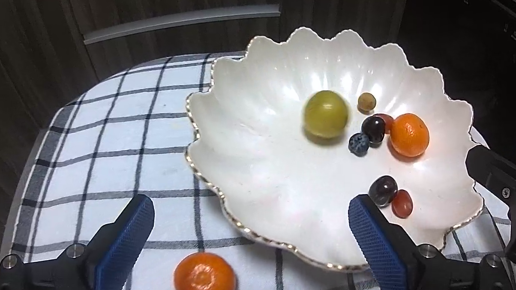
The width across the green fruit works out to 43 millimeters.
The distance of the green fruit seen at [326, 114] from the checked cloth seen at [117, 142] is about 229 millimeters.
The mandarin and the scalloped white bowl differ in depth, and the closer of them is the mandarin.
